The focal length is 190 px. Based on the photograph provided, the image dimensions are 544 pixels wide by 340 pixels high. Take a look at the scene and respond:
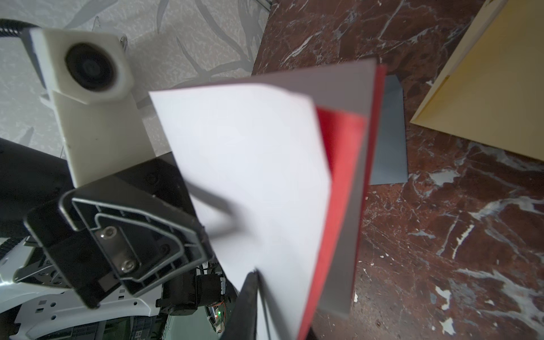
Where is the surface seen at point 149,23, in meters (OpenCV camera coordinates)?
(-0.326, -0.384, 0.531)

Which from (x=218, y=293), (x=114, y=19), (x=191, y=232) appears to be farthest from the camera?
(x=114, y=19)

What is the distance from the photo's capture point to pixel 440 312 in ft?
0.563

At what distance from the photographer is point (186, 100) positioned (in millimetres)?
60

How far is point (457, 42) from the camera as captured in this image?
20.0 cm

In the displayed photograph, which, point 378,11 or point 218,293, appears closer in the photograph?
point 378,11

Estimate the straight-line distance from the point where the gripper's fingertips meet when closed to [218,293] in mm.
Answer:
436

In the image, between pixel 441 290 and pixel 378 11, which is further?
pixel 378 11

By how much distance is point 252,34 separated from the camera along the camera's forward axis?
26.00 inches

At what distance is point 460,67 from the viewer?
0.193m

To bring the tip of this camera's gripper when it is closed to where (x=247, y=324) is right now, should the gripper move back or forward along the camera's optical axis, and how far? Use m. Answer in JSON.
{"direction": "back", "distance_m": 0.032}

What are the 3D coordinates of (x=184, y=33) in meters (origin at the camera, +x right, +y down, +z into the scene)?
(-0.246, -0.388, 0.572)

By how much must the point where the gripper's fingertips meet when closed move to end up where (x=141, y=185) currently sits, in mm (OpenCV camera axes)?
(-82, -42, 28)

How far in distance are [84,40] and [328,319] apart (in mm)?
339

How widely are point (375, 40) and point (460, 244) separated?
263 millimetres

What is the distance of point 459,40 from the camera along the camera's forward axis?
7.82 inches

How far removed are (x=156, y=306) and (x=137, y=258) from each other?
0.348 metres

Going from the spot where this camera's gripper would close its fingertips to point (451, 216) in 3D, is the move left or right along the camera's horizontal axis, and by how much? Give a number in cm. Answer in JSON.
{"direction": "right", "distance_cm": 17.3}

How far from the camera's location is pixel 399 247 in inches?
8.11

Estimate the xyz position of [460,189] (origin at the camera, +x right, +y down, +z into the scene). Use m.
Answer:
(0.181, 0.016, 0.177)

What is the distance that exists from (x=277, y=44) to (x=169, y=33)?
320 mm

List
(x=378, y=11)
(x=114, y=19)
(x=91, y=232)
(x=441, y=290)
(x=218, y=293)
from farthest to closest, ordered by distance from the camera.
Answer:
(x=114, y=19) → (x=218, y=293) → (x=378, y=11) → (x=441, y=290) → (x=91, y=232)

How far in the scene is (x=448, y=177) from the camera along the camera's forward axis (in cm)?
18.5

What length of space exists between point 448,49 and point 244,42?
23.65 inches

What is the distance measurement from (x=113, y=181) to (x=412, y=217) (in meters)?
0.262

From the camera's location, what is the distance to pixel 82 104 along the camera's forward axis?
0.348 ft

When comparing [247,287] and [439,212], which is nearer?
[247,287]
